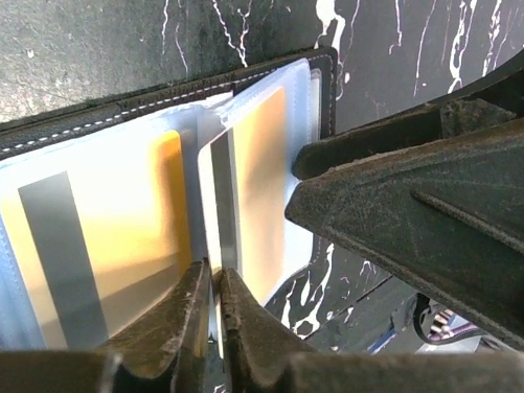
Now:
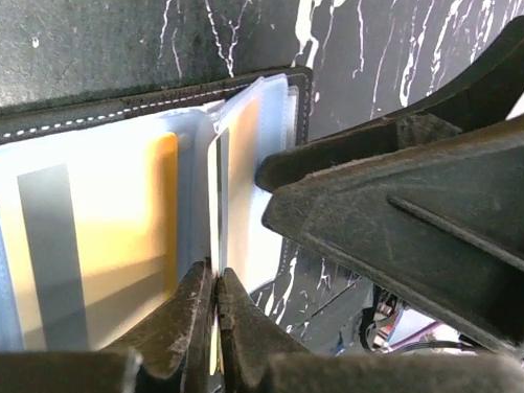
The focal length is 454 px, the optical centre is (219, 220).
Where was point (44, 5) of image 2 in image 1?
[35, 16]
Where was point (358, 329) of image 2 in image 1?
[412, 314]
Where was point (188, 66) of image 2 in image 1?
[195, 59]
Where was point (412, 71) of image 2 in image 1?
[464, 40]
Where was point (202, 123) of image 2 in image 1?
[204, 118]
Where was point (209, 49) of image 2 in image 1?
[217, 40]
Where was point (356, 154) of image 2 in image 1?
[383, 138]
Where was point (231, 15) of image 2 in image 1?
[240, 2]
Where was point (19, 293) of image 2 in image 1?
[32, 291]
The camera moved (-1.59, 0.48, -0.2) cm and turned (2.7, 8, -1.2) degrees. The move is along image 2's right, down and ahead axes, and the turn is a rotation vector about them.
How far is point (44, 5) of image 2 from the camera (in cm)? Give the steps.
Same point in image 1: (35, 16)
Lens distortion: small
With the camera's turn undone = (35, 16) rotated by (-2.7, -8, 1.2) degrees = (-34, 24)
Parallax in x = -34 - 44 = -78 px
Pixels from centre = -34 - 219 = -253 px
Depth = (focal length × move right - pixels from centre × move ahead) / parallax = (454 × (-1.59) - (-253) × (-0.2)) / (-78) = (-721.86 - 50.6) / (-78) = -772.46 / (-78) = 9.9 cm
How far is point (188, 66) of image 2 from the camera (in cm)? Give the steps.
Same point in image 1: (195, 59)
Lens distortion: small
With the camera's turn undone = (195, 59) rotated by (-2.7, -8, 1.2) degrees = (135, 79)
Parallax in x = 135 - 188 = -53 px
Pixels from centre = 135 - 219 = -84 px
Depth = (focal length × move right - pixels from centre × move ahead) / parallax = (454 × (-1.59) - (-84) × (-0.2)) / (-53) = (-721.86 - 16.8) / (-53) = -738.66 / (-53) = 13.9 cm
